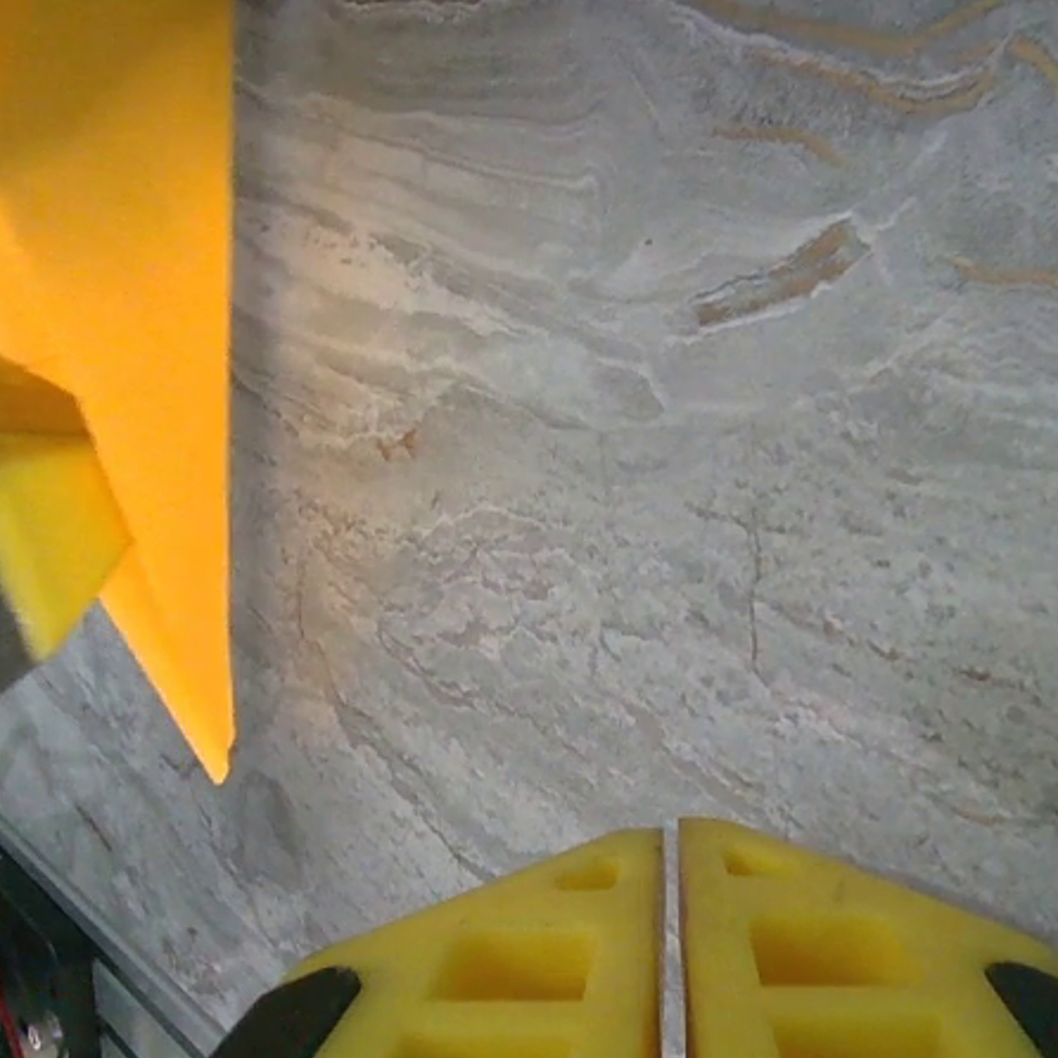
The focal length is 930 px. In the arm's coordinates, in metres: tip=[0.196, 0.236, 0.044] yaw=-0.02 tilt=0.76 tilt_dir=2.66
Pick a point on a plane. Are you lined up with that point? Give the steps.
Plane: at (126, 281)
Where the gripper would land, going straight down: (831, 771)
Error right in the image ≈ -0.124 m
Error up in the image ≈ 0.071 m
Image right, in the arm's axes = (cos(yaw), sin(yaw)) = (cos(-0.02), sin(-0.02)) = (1.000, -0.020)
Image up, in the arm's axes = (-sin(yaw), cos(yaw)) = (0.020, 1.000)
Move = error right · image right + error up · image up = -0.124 · (1.000, -0.020) + 0.071 · (0.020, 1.000) = (-0.123, 0.073) m
Target = tip + move = (0.196, 0.236) + (-0.123, 0.073) = (0.073, 0.309) m
Length of the move = √((-0.123)² + 0.073²) = 0.143 m
Lined up (within 0.02 m)? 0.143 ≥ 0.02, so no
